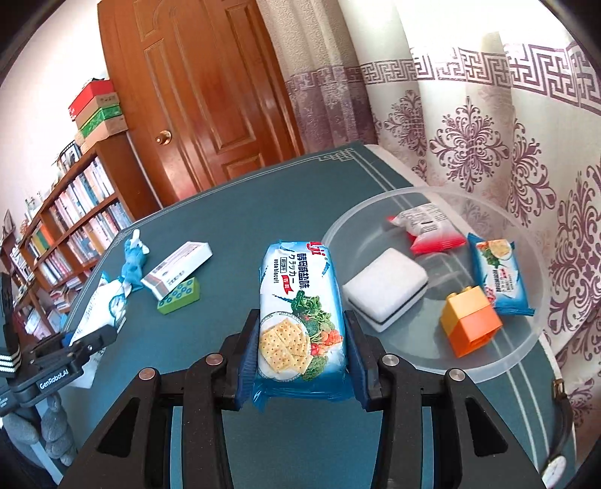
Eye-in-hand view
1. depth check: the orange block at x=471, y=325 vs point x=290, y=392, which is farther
I think the orange block at x=471, y=325.
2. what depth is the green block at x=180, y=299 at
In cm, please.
It's roughly 25.2 centimetres from the lens.
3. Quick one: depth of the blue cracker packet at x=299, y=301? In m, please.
Roughly 0.111 metres.
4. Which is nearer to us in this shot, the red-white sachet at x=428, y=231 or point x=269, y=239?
It's the red-white sachet at x=428, y=231.
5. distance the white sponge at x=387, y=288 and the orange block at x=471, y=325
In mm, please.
approx 72 millimetres
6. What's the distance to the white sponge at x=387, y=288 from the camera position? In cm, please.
Depth: 16.8 centimetres.
